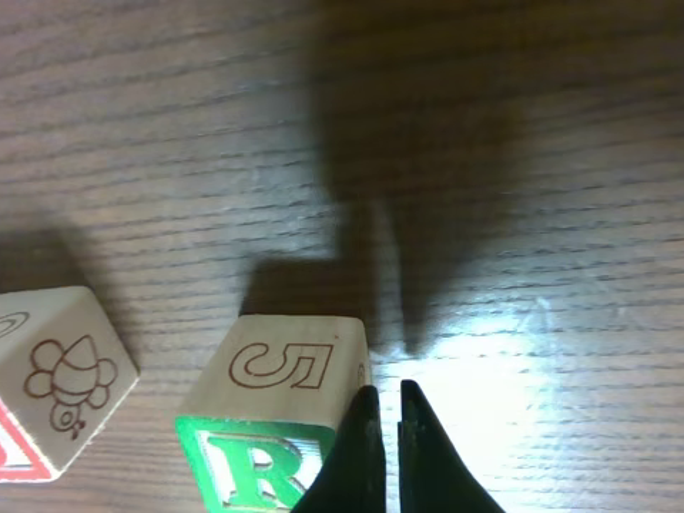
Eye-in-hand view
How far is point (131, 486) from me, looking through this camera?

roughly 152 millimetres

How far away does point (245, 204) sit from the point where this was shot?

roughly 94 millimetres

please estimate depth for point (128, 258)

roughly 107 millimetres

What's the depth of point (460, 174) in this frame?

roughly 82 millimetres

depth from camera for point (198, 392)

roughly 88 millimetres

